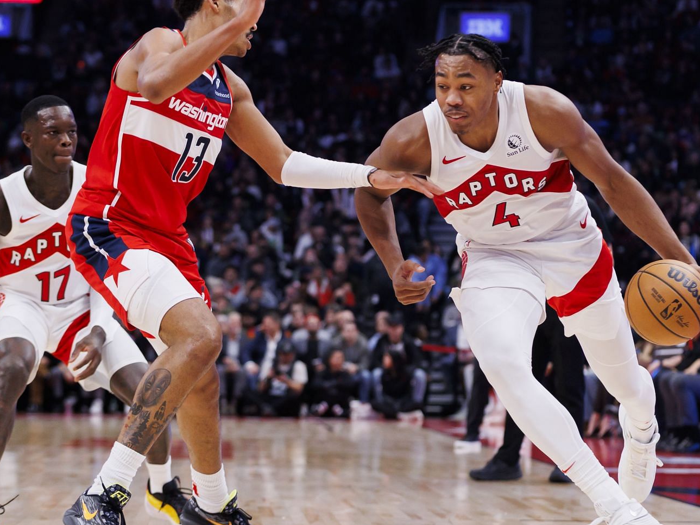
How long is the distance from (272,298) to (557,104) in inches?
464

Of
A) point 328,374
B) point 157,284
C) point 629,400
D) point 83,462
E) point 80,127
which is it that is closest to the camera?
point 157,284

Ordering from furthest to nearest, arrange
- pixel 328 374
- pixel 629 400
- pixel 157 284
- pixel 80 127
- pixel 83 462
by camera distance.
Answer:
1. pixel 80 127
2. pixel 328 374
3. pixel 83 462
4. pixel 629 400
5. pixel 157 284

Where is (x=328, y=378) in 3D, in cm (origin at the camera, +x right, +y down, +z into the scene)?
(-30, 162, 1411)

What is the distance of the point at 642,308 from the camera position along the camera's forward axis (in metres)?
4.20

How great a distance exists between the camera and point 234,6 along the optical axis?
3.93 meters

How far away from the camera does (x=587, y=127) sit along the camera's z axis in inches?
158

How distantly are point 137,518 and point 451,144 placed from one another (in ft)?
8.38

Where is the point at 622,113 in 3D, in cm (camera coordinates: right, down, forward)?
(543, -297, 2034)

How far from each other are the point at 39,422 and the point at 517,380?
32.0 feet

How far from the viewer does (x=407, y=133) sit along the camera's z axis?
4108mm

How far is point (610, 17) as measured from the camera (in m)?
23.3

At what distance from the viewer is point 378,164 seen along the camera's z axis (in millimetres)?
4172

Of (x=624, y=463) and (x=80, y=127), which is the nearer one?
(x=624, y=463)

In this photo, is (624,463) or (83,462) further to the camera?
(83,462)

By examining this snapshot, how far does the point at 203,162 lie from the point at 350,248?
12.4 meters

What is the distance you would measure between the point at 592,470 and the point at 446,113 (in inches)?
57.6

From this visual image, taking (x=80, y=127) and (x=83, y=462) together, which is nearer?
(x=83, y=462)

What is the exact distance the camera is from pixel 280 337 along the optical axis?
14.3m

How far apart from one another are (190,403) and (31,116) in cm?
174

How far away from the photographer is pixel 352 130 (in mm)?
20644

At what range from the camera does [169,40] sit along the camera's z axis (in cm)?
374

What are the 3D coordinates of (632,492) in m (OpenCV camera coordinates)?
(1.25, 1.02, 4.51)
